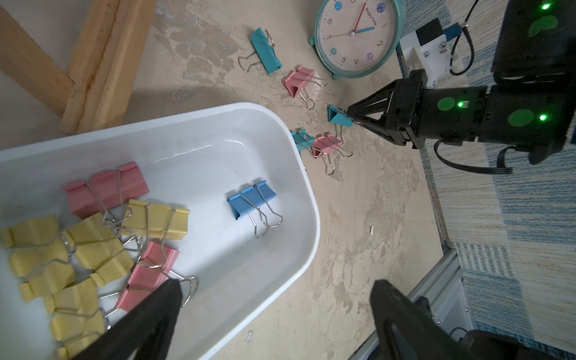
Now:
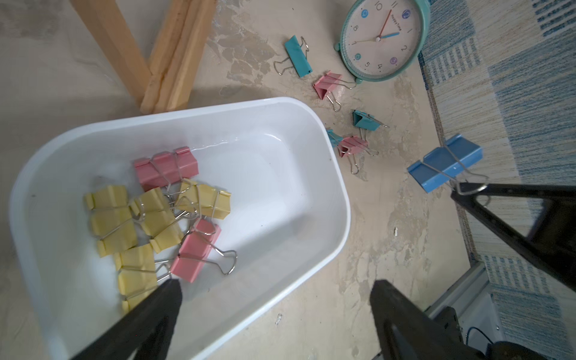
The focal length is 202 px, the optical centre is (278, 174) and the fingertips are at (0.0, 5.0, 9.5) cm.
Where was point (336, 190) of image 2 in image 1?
[305, 200]
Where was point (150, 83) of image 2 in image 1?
[72, 93]
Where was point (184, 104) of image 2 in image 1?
[119, 117]
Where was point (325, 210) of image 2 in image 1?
[295, 220]
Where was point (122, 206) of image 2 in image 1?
[47, 243]
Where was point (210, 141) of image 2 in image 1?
[163, 152]
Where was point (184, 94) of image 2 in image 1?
[119, 105]
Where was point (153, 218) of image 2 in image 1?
[92, 250]
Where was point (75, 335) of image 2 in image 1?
out of view
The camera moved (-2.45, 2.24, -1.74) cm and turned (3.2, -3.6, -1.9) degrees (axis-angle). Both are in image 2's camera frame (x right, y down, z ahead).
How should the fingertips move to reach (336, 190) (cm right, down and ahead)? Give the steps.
Match in image 1: (305, 200)
Lens distortion: small
Corrected for the turn = (305, 200) rotated by (-3.2, 3.6, 1.9) degrees = (317, 213)
Disparity in y = 213 − 190 = 23 px
Pixels from centre = 213 − 174 = 39 px
Depth = (focal length × move down − pixels from centre × move ahead) / disparity = (202 × 2.24 − 39 × (-1.74)) / 23 = (452.48 − (-67.86)) / 23 = 520.34 / 23 = 22.6 cm
Right of the camera = (x − centre x) × depth / focal length = (336 − 278) × 22.6 / 202 = 6.5 cm
Down from the camera = (y − centre y) × depth / focal length = (190 − 174) × 22.6 / 202 = 1.8 cm
Offset = (right, down, depth) − fingertips = (6.5, 1.8, 22.6) − (0.0, 5.0, 9.5) = (6.5, -3.2, 13.1) cm
Between the fingers? no
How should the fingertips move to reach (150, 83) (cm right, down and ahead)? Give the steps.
Match in image 1: (72, 93)
Lens distortion: small
Corrected for the turn = (72, 93) rotated by (-3.2, 3.6, 1.9) degrees = (102, 104)
Disparity in x = 102 − 150 = -48 px
Pixels from centre = 102 − 278 = -176 px
Depth = (focal length × move right − pixels from centre × move ahead) / disparity = (202 × (-2.45) − (-176) × (-1.74)) / (-48) = (-494.9 − 306.24) / (-48) = -801.14 / (-48) = 16.7 cm
Right of the camera ≈ -10.6 cm
Down from the camera ≈ -7.1 cm
Offset = (right, down, depth) − fingertips = (-10.6, -7.1, 16.7) − (0.0, 5.0, 9.5) = (-10.6, -12.1, 7.2) cm
Between the fingers? no
